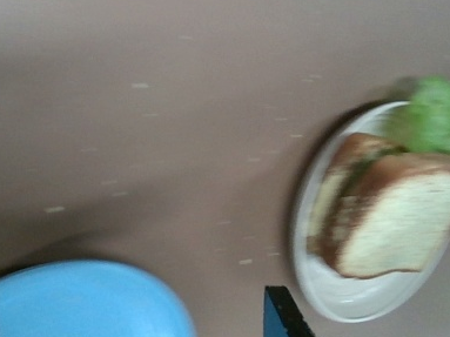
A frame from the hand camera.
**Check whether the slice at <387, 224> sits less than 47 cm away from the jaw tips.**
yes

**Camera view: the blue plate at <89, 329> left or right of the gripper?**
left

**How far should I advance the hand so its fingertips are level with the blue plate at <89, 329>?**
133 mm

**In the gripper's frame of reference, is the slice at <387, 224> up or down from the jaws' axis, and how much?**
29 mm down

